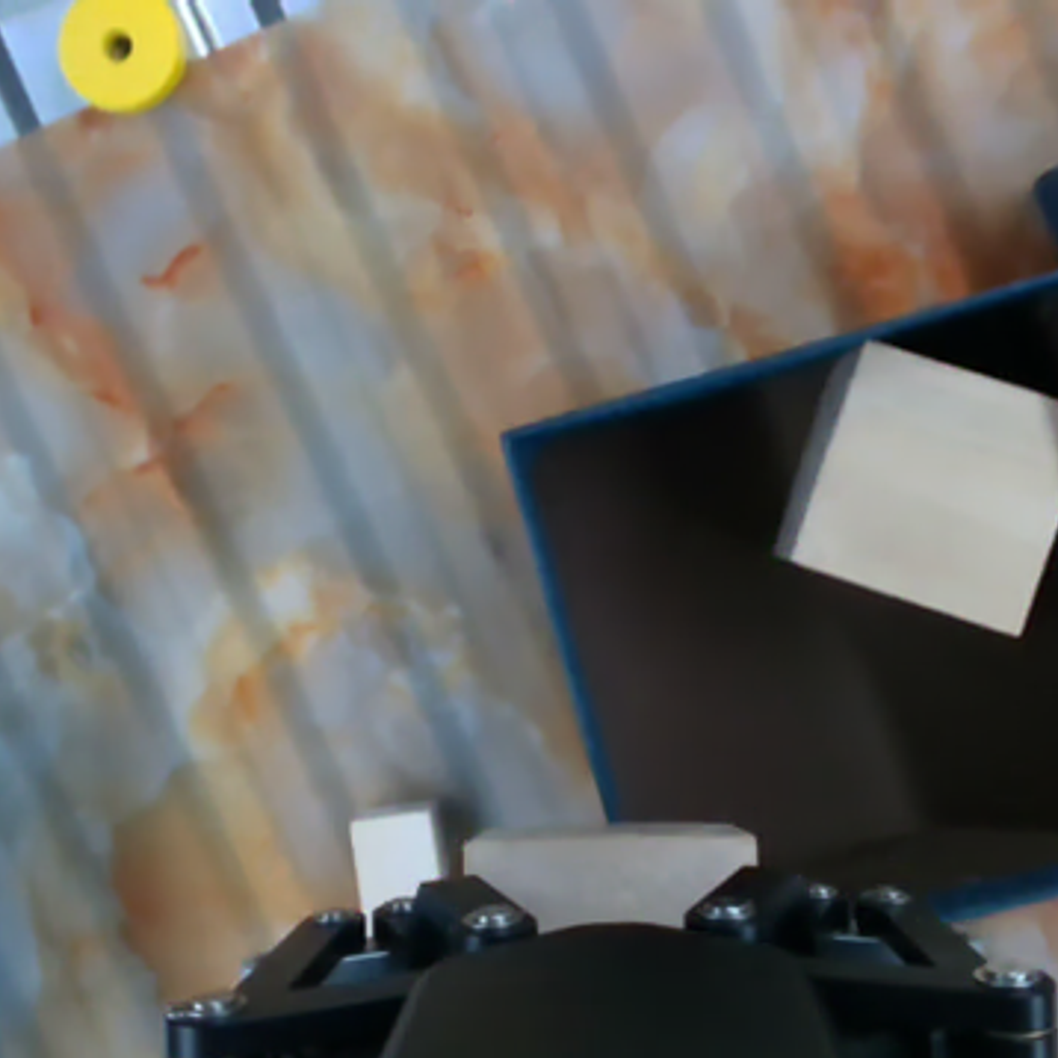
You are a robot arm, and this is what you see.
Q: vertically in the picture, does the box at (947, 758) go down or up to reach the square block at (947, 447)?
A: Up
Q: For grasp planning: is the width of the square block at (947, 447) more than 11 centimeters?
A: No
